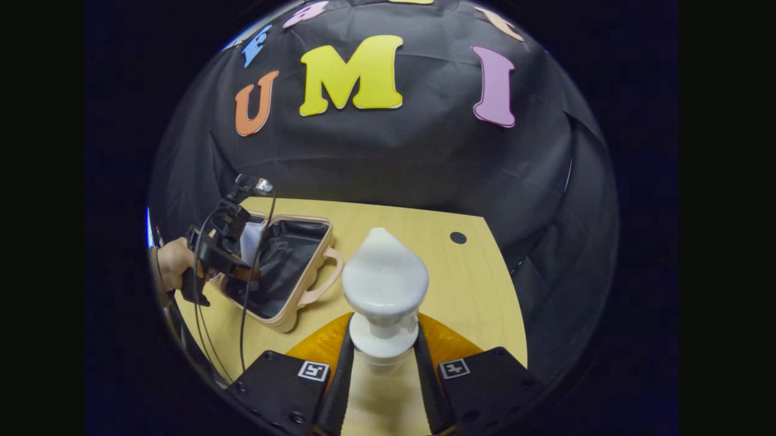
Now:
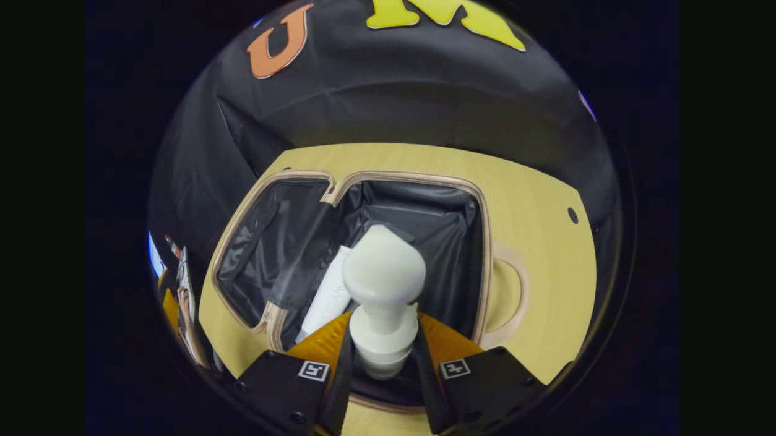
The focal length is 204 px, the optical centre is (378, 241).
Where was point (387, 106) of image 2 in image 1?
[313, 172]
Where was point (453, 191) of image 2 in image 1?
[320, 225]
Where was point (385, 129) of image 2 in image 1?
[311, 188]
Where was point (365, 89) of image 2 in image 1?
[300, 158]
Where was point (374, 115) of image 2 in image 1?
[304, 177]
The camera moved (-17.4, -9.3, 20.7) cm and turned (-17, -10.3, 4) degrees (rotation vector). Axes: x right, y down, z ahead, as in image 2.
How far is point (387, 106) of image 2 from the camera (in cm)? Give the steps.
Same point in image 1: (313, 172)
Lens distortion: too large to triangulate
Depth by eye ≈ 40.8 cm
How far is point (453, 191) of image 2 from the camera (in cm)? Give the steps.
Same point in image 1: (320, 225)
Lens distortion: too large to triangulate
Depth by eye ≈ 28.0 cm
